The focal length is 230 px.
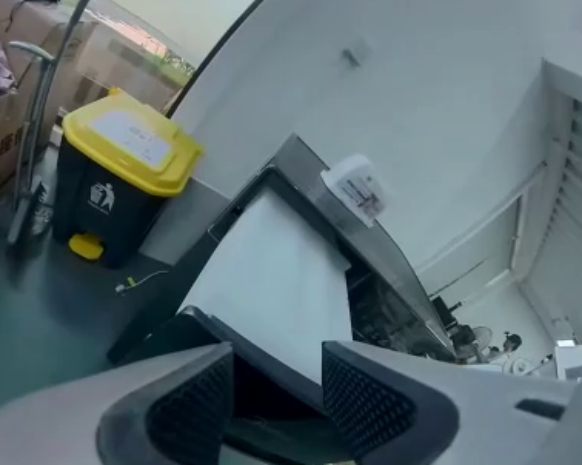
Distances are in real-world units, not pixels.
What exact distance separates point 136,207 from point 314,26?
0.836m

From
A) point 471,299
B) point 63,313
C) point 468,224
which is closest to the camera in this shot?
point 63,313

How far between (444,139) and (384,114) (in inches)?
18.19

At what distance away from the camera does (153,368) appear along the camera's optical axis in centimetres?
7.4

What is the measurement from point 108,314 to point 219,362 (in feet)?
2.823

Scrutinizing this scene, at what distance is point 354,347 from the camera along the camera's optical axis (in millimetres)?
104

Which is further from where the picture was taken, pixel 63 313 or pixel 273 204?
pixel 63 313

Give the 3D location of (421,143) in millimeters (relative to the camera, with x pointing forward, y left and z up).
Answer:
(1106, -688, 461)

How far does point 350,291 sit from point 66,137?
27.89 inches

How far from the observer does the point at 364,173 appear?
1.465 feet

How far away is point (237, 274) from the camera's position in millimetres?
185

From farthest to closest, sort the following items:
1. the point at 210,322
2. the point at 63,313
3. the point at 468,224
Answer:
the point at 468,224 > the point at 63,313 > the point at 210,322

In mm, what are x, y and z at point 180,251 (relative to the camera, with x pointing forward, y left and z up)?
(957, 485, -86)

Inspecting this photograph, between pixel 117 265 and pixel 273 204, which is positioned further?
pixel 117 265

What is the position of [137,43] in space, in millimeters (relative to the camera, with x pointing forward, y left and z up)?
(790, 717, 917)

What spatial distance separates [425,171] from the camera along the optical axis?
4.104 feet

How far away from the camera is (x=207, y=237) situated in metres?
0.319

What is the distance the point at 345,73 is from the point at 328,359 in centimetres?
98.0

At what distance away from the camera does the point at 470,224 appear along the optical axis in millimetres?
1872

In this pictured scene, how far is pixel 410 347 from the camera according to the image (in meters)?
0.383

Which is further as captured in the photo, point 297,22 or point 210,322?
point 297,22

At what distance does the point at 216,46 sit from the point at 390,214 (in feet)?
4.246

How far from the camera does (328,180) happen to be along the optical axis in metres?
0.462
